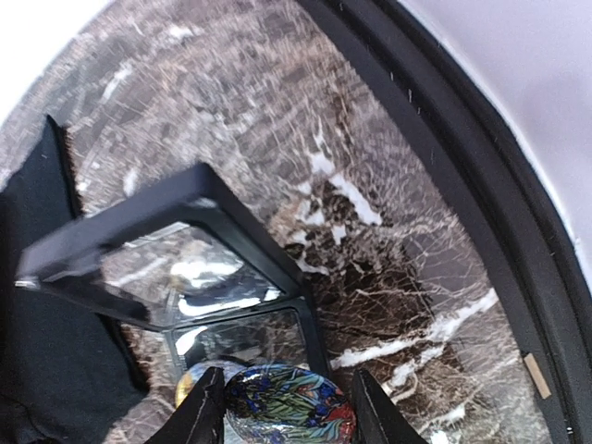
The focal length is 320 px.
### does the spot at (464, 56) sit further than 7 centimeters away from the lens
yes

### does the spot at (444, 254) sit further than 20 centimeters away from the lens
no

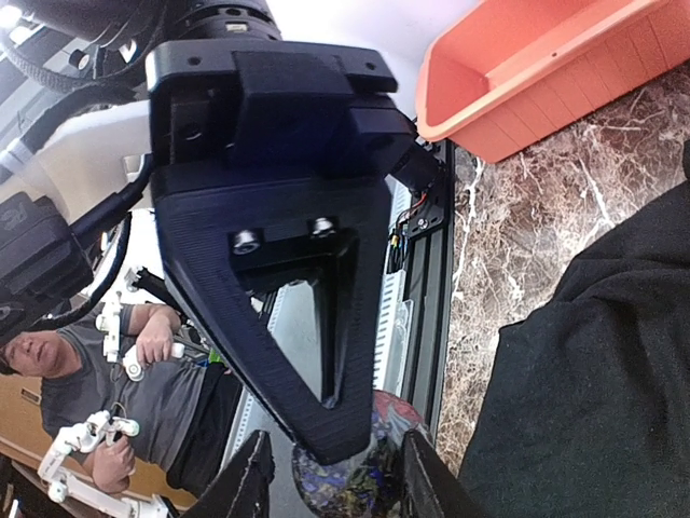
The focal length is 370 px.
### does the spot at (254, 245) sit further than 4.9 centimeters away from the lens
yes

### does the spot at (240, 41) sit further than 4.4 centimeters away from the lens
yes

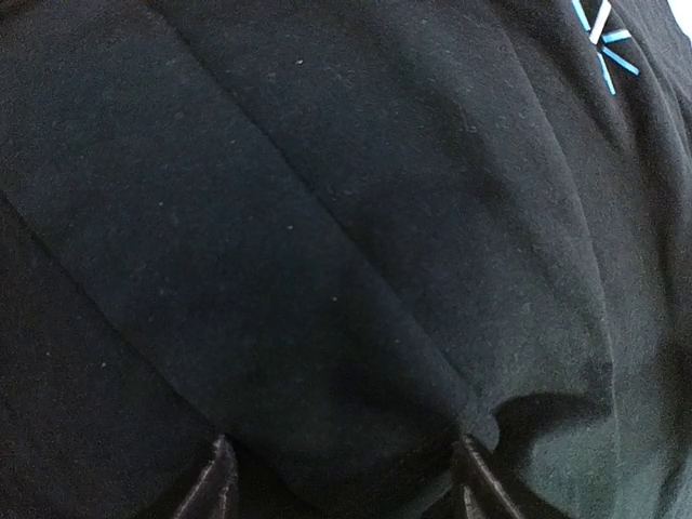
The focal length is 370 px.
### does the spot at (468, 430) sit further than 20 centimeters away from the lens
no

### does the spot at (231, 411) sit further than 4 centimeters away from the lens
yes

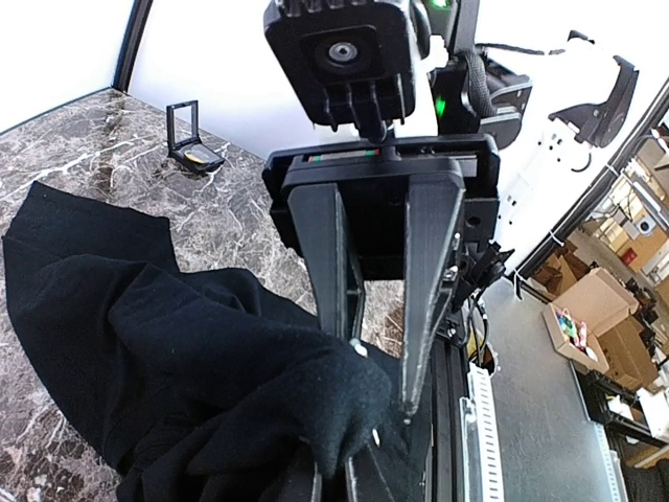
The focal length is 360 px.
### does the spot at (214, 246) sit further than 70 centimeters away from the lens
no

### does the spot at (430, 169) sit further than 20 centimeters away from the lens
no

